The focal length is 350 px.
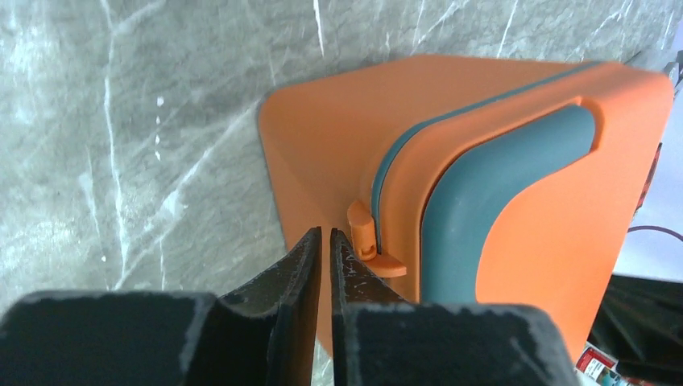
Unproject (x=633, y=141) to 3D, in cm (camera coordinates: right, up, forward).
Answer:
(12.5, 2.3, 14.7)

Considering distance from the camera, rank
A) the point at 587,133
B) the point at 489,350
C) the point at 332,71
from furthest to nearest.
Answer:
1. the point at 332,71
2. the point at 587,133
3. the point at 489,350

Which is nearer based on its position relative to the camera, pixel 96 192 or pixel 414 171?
pixel 414 171

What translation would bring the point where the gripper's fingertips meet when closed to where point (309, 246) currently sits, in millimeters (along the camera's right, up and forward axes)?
(-4, 0, -33)

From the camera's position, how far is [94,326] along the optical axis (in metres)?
0.032

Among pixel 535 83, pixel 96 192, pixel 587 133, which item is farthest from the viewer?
pixel 96 192

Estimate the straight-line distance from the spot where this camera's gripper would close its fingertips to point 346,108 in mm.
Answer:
59

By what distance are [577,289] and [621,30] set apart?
40.4cm

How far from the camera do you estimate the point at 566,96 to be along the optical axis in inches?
5.15

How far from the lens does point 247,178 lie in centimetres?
22.6

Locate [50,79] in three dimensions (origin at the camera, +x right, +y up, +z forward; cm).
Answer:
(-13.1, 5.3, 15.5)

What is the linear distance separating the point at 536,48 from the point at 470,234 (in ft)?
1.059

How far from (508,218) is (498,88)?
0.067 metres

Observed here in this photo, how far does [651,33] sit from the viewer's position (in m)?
0.462

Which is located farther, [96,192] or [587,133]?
[96,192]

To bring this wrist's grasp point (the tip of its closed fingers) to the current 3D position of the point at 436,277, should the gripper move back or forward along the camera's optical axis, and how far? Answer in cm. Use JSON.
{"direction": "back", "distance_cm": 3.7}

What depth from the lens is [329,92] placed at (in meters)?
0.187

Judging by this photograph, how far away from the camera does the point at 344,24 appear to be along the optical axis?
0.223 meters

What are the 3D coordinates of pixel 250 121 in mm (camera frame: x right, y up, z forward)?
(-55, 45, 213)

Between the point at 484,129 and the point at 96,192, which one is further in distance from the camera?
the point at 96,192

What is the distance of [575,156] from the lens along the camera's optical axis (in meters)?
0.124

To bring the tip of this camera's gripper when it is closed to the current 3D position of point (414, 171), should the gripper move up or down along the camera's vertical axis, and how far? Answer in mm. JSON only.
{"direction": "up", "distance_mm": 25}

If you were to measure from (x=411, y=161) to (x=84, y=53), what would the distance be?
0.519 feet

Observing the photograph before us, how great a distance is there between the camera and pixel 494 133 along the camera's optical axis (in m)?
0.115

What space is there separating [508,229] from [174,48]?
0.177 metres

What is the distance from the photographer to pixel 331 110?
6.50 inches

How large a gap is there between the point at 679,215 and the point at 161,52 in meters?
0.829
